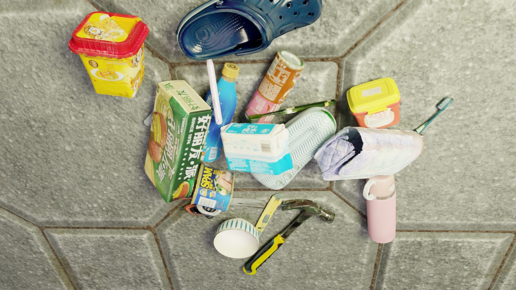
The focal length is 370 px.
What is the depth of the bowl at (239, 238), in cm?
95.4
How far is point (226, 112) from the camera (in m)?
0.72
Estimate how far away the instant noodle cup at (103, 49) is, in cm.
67.4
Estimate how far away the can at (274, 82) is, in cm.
71.3
